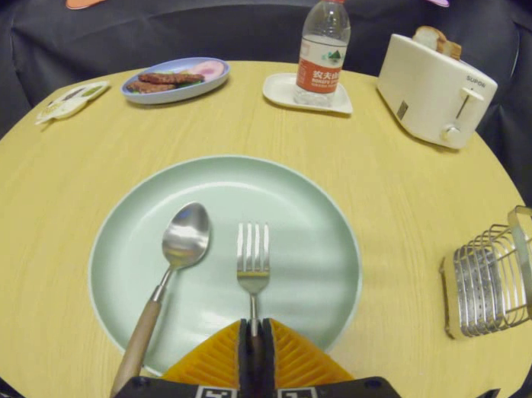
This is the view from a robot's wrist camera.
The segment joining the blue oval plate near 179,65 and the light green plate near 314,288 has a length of 559 millimeters.
